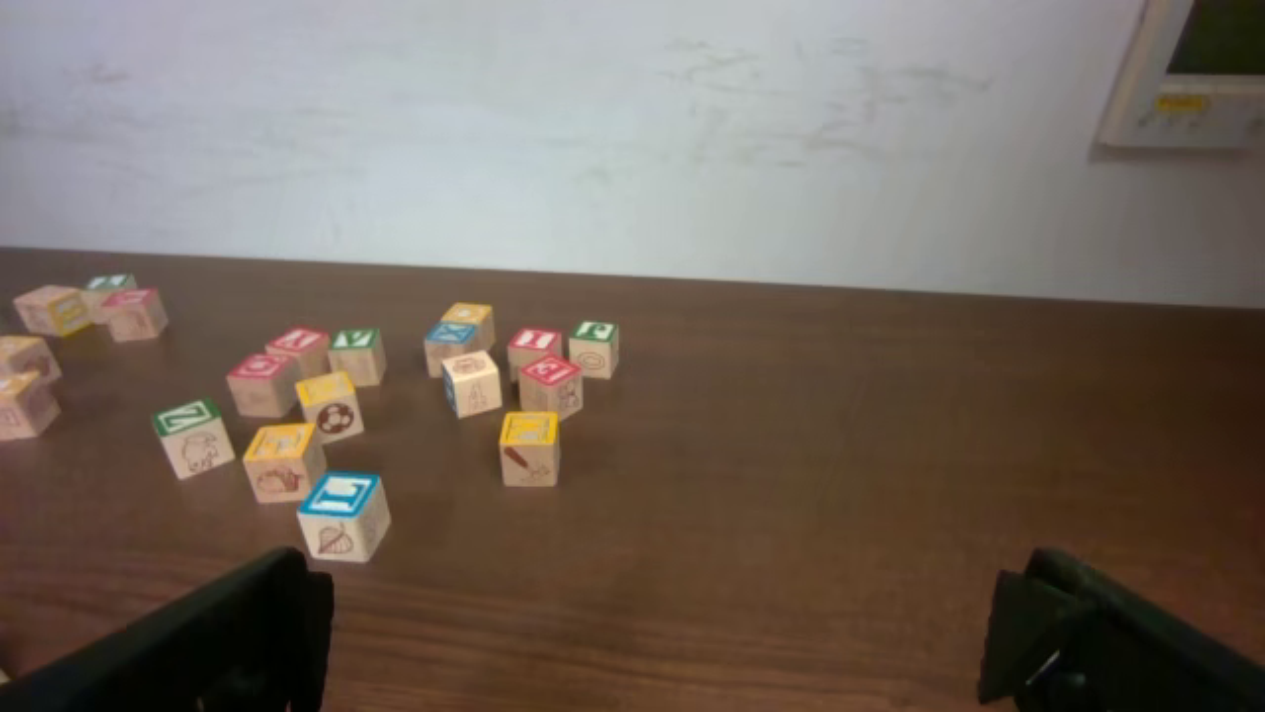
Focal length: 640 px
I'm wondering whether the blue-topped block seen at (340,507) is less wide than 0.94 in.
No.
